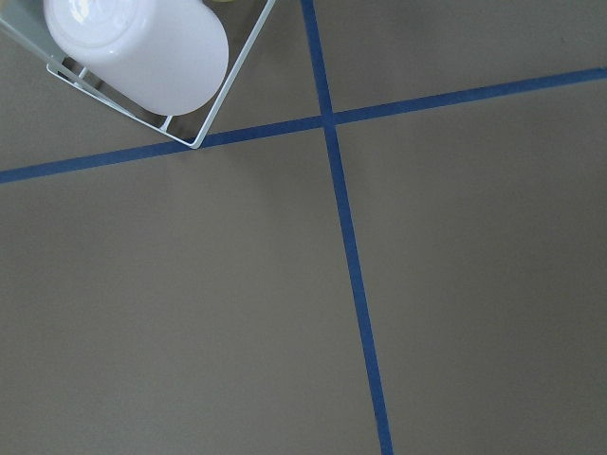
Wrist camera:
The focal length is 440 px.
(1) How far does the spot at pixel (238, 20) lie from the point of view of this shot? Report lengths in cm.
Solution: roughly 36.0cm
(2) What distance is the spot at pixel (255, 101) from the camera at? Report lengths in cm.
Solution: roughly 36.2cm
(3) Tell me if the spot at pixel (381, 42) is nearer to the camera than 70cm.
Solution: yes
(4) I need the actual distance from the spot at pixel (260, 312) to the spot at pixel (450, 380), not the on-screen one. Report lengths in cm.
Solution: roughly 16.8cm
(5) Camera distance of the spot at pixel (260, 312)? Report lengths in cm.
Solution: roughly 36.4cm
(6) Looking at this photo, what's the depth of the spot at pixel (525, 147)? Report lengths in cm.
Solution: roughly 36.6cm
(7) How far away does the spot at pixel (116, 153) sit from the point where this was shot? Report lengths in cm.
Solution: roughly 36.1cm
